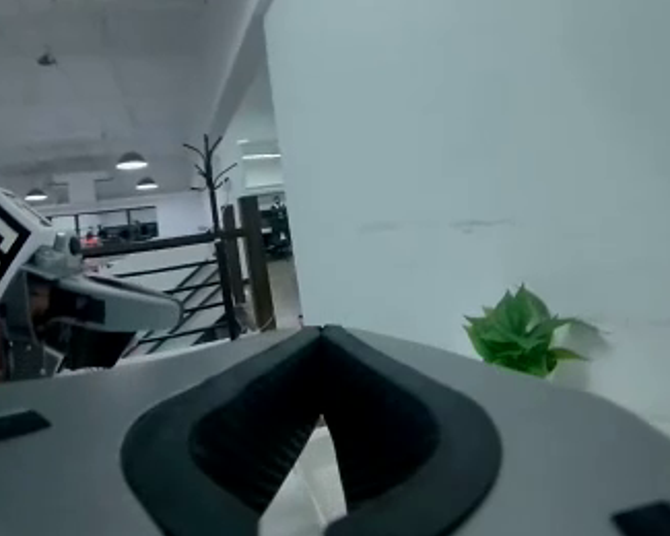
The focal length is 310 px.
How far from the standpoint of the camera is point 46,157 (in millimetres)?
3810

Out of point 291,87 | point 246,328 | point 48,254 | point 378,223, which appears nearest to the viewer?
point 48,254

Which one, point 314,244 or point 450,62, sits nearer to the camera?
point 450,62

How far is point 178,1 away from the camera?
2.240m

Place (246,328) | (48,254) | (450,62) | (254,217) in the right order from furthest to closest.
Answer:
1. (246,328)
2. (254,217)
3. (450,62)
4. (48,254)

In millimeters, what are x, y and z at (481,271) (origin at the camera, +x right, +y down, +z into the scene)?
(269, 15, 559)

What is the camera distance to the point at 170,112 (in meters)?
4.402

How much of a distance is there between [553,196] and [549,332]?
0.192m

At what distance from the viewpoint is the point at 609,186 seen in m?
0.325

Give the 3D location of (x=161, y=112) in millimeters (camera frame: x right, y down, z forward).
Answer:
(-2987, -2483, 4346)

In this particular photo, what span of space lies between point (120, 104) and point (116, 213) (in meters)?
1.859

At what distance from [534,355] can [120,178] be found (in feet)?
19.500

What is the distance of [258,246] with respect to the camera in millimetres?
2605

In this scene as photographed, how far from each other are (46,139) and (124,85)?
1952 mm

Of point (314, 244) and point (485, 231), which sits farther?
point (314, 244)

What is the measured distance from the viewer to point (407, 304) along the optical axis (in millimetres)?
784

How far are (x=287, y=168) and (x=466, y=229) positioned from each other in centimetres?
96.6

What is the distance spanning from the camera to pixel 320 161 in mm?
1027

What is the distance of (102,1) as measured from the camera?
1881 millimetres

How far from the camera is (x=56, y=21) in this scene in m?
1.906

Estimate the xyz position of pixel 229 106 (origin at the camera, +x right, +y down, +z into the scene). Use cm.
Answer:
(-100.0, -146.8, 251.8)

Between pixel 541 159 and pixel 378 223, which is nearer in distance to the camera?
pixel 541 159

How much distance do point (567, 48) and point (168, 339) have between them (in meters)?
3.957
